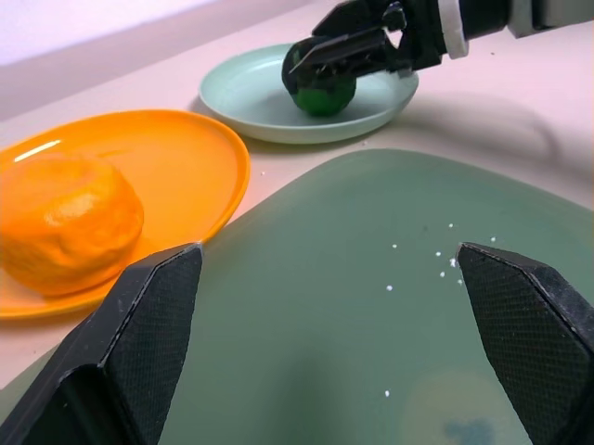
Prompt: Depth-wise, point 151,425 or point 331,363: which comes first?
Response: Point 151,425

Prompt: please estimate depth for point 341,417
Response: 5.5 inches

Prompt: What's the range from the camera to point 75,268?
Response: 7.1 inches

Prompt: Estimate the distance from the camera to point 309,145.
Response: 11.4 inches

Prompt: What's the depth to point 561,195?
Response: 8.9 inches

Prompt: Camera-to-point 352,273 range?
Response: 7.5 inches

